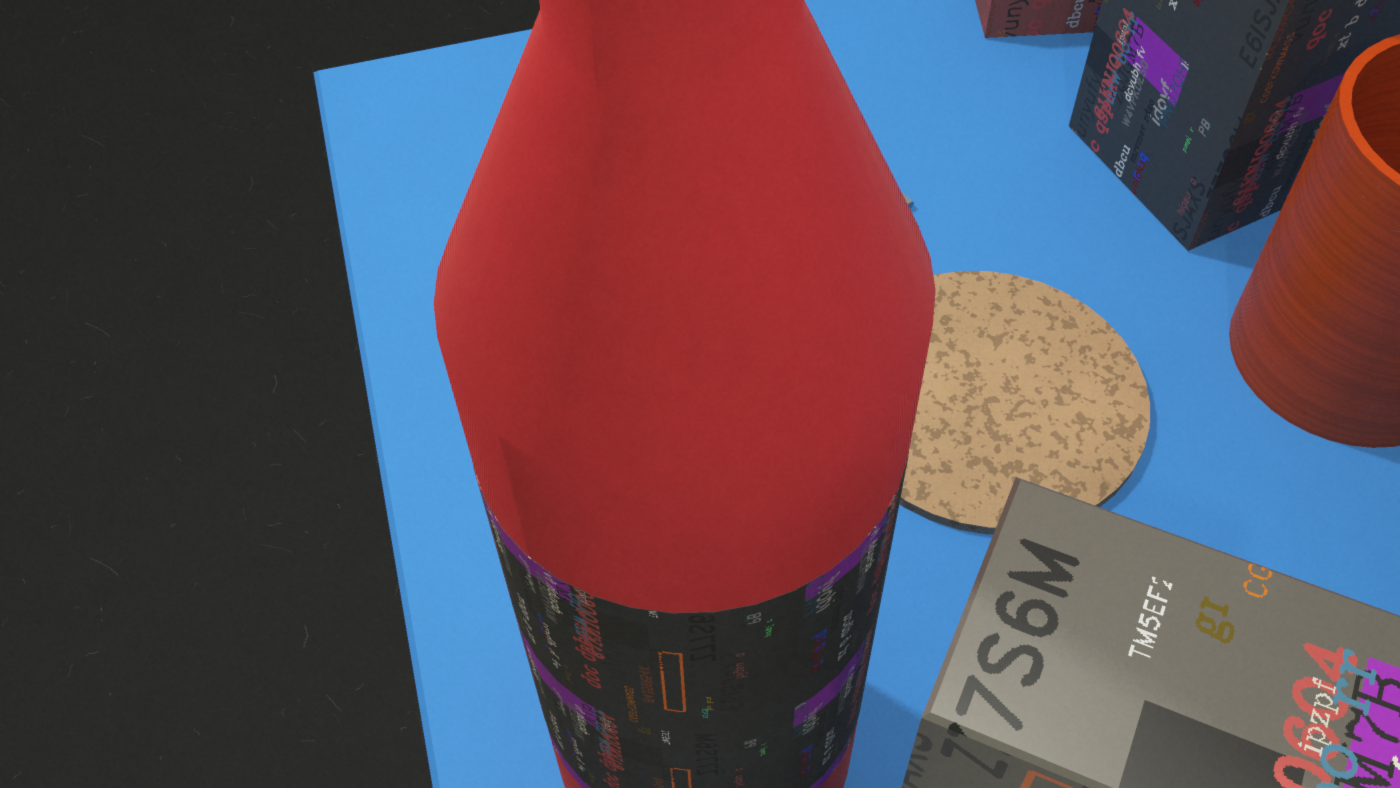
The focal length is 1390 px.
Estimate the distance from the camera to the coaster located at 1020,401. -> roughly 41.8 centimetres
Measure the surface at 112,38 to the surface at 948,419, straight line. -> roughly 160.2 centimetres
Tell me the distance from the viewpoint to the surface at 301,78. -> roughly 167.6 centimetres
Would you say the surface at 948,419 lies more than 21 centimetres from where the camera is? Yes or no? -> yes
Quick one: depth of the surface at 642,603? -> roughly 21.7 centimetres
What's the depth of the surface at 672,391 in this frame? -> roughly 18.1 centimetres
